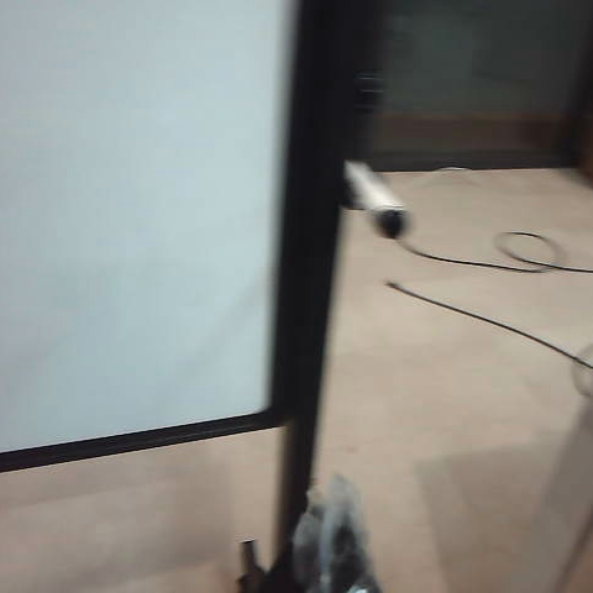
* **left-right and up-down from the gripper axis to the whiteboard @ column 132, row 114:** Left by 0.108 meters, up by 0.018 meters
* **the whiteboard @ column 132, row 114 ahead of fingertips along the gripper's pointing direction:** 0.197 meters
